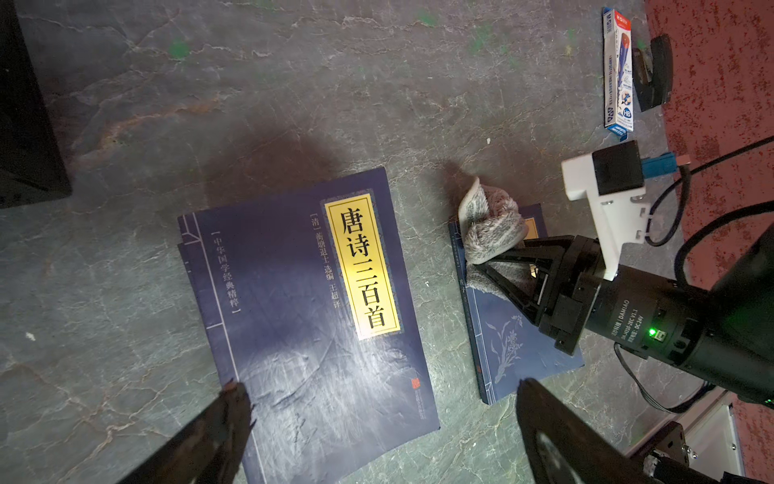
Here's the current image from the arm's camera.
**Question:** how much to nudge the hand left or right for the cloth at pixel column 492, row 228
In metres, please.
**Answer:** right 0.099

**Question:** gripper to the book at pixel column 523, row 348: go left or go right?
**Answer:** right

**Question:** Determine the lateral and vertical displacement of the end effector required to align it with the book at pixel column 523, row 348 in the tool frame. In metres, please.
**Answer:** right 0.158 and down 0.153

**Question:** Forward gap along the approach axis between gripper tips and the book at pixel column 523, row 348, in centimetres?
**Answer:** 16.0

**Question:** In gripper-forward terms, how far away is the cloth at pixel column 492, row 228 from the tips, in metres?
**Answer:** 0.163

